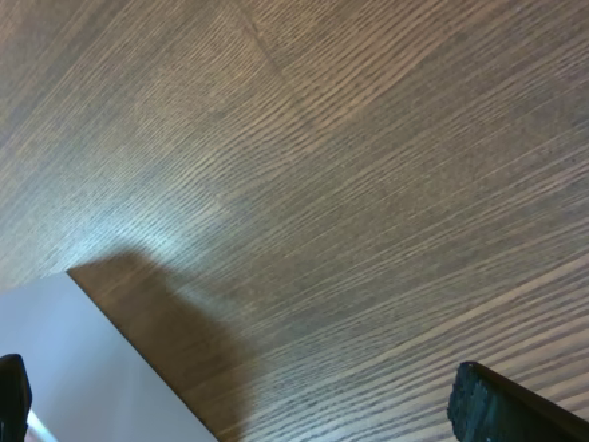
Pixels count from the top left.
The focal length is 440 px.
Prompt: What's the distance between the spot at pixel (122, 89) and the spot at pixel (305, 42)?
A: 3.8 cm
B: 6.9 cm
C: 12.7 cm
D: 2.0 cm
Response: C

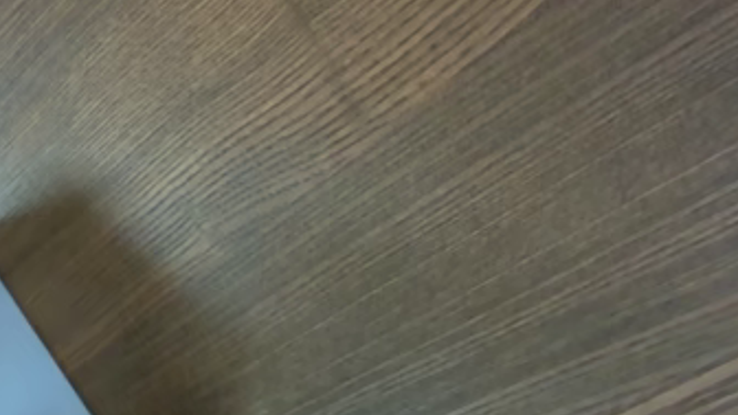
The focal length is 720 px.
Prompt: What's the distance between the spot at pixel (642, 304) and the spot at pixel (1, 317)?
A: 58.2 cm
B: 24.3 cm
C: 15.7 cm
D: 37.6 cm
Response: B

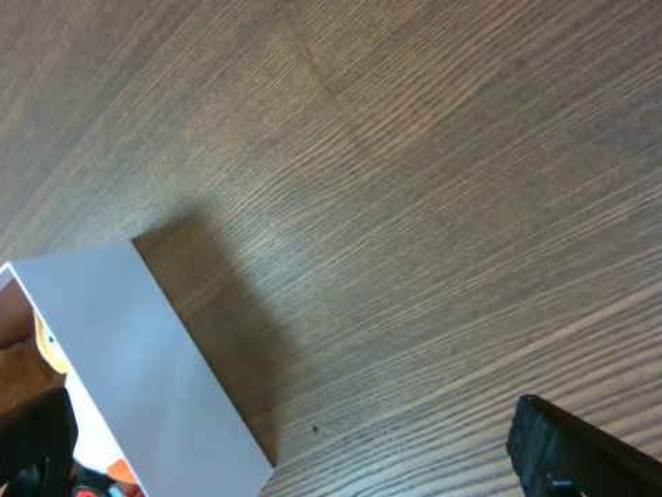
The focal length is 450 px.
Prompt: What's the distance between the spot at pixel (526, 145) and the spot at pixel (4, 111)?
A: 64.1 cm
B: 37.5 cm
Response: B

